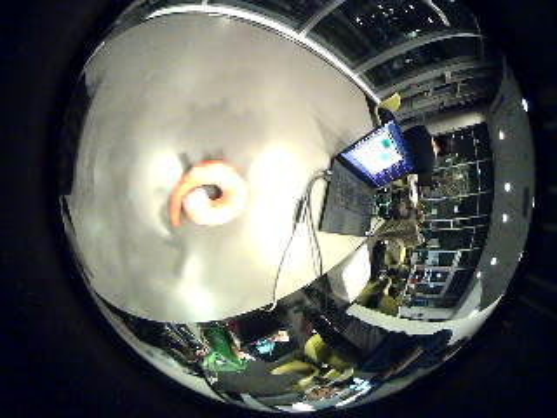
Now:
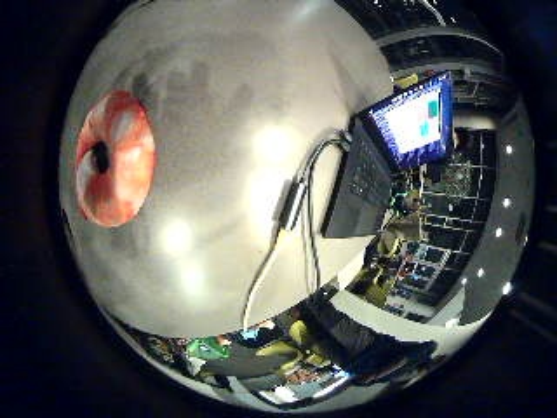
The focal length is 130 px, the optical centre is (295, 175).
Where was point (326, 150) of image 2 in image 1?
[316, 182]
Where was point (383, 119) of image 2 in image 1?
[353, 156]
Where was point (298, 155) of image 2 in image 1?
[301, 185]
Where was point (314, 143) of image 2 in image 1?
[309, 178]
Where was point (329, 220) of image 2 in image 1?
[322, 224]
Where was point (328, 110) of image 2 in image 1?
[316, 159]
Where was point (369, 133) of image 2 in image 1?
[346, 166]
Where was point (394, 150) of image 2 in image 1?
[367, 173]
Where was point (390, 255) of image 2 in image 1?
[398, 265]
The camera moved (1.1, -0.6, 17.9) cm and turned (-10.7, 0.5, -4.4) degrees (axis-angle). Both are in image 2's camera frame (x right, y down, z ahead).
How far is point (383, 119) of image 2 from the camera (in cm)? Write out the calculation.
In image 1: (353, 156)
Lens distortion: too large to triangulate
Depth by eye ~ 23.2 cm
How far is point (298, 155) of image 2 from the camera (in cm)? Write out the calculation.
In image 1: (301, 185)
Lens distortion: small
With the camera's turn undone = (301, 185) rotated by (10.7, -0.5, 4.4) degrees = (300, 161)
Disparity in y = 161 - 155 = 6 px, too small to triangulate
Depth by eye ~ 17.8 cm
